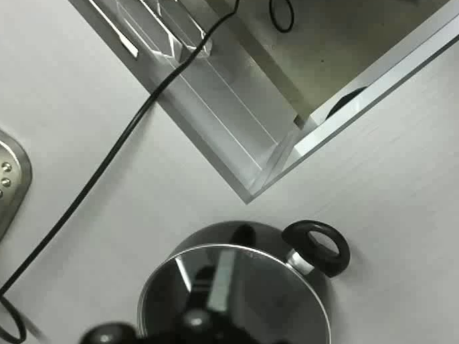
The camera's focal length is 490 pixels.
Query: Give me the range from the camera to the pot handle @ (331, 262). I need it in m.
Result: 0.560 m.
Query: If I'm looking through this camera, how far away is the lid @ (227, 283), in m?
Result: 0.133 m.
Query: How long is it, the pot handle @ (331, 262), in m?
Result: 0.079 m.
